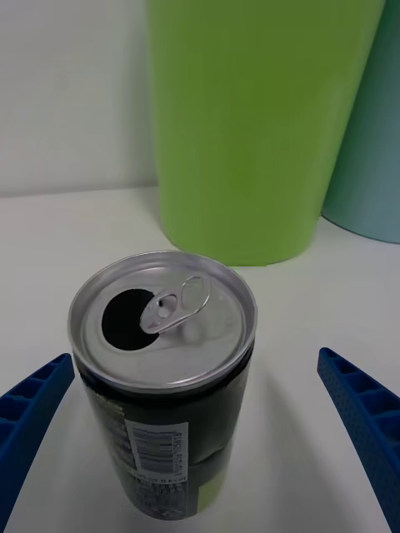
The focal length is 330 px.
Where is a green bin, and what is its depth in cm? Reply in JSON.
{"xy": [249, 125], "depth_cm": 20.6}
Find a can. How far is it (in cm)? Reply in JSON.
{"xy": [162, 379], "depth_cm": 7.8}
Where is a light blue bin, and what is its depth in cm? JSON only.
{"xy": [370, 167], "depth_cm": 28.4}
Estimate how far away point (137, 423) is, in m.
0.083
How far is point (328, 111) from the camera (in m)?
0.209
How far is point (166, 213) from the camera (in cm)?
29.1
